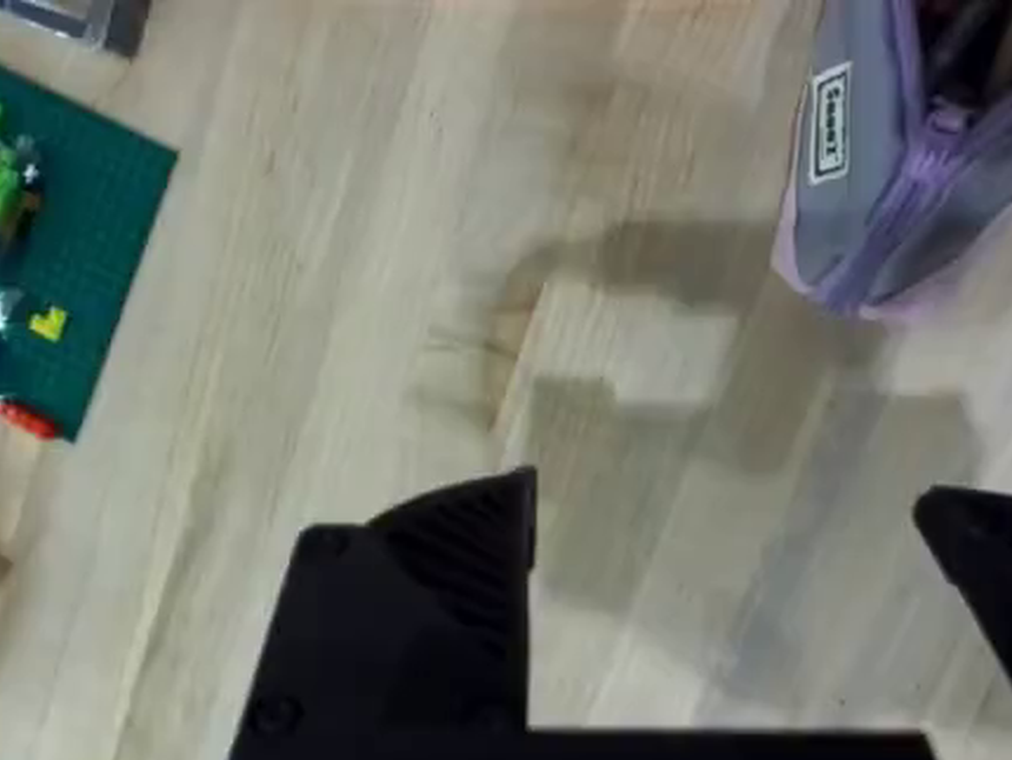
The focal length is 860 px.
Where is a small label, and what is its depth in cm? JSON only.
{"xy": [834, 83], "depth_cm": 32.3}
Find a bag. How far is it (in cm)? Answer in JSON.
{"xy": [928, 97], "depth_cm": 27.9}
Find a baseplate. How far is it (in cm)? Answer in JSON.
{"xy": [76, 260], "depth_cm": 44.3}
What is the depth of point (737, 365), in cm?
38.3
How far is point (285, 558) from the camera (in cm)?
43.9
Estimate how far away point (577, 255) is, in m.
0.391
